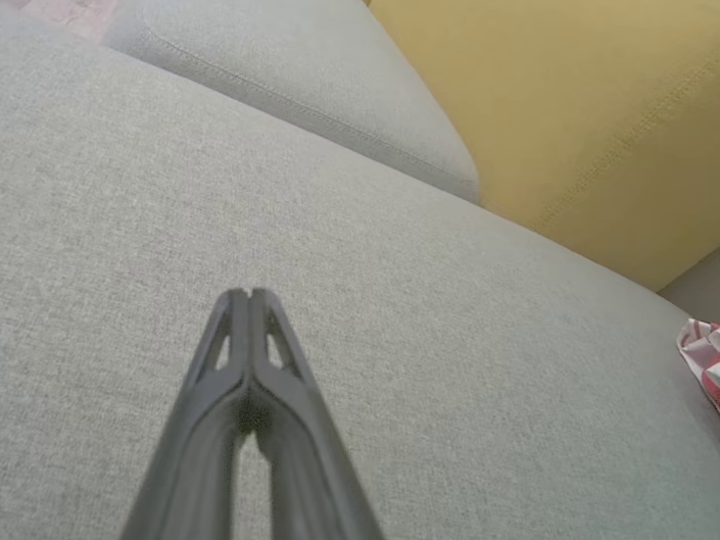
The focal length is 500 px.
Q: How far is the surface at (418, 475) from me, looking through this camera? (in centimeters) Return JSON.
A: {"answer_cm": 22.8}
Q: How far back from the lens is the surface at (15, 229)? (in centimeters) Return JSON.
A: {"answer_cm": 18.4}
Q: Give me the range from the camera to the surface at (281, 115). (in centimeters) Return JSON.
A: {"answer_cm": 61.0}
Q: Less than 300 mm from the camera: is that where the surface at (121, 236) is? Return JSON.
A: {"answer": true}
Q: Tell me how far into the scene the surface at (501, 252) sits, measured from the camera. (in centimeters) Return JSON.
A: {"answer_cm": 45.7}
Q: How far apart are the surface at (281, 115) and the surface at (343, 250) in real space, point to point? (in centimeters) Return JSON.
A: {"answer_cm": 35.7}
